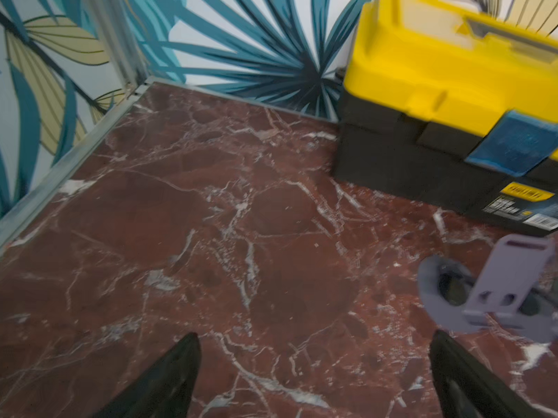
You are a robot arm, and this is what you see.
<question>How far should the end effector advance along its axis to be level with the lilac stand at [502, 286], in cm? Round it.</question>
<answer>10 centimeters</answer>
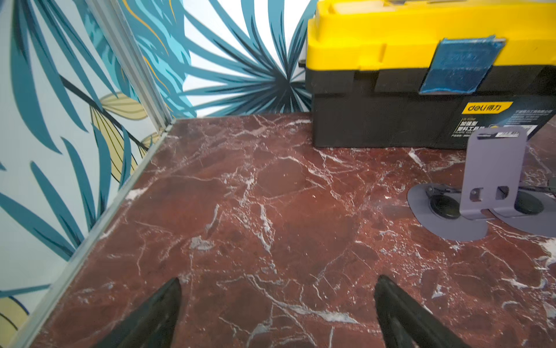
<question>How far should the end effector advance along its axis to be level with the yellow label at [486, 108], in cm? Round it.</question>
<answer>22 centimeters</answer>
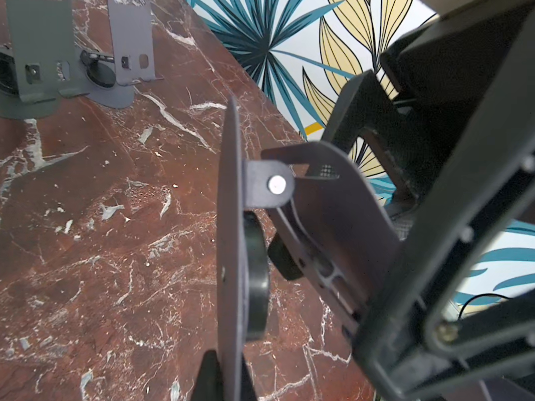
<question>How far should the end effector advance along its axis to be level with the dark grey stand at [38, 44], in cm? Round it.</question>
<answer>22 centimeters</answer>
